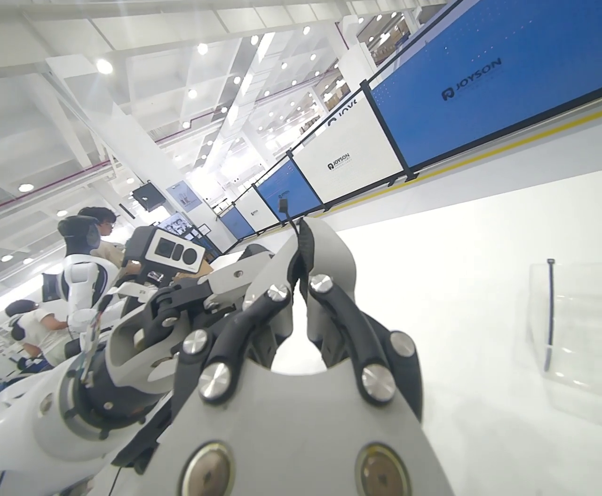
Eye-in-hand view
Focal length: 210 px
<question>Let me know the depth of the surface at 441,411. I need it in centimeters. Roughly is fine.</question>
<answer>20 centimeters.</answer>
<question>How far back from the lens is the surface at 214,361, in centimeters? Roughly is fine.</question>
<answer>Close to 6 centimeters.</answer>
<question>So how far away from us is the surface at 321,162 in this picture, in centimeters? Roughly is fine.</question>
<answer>I'd say 279 centimeters.</answer>
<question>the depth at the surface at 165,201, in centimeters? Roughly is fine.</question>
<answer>335 centimeters from the camera.</answer>
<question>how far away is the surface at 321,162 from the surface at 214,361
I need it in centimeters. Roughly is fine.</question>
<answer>About 290 centimeters, straight-line.</answer>
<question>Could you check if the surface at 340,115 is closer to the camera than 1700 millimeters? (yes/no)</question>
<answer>No</answer>
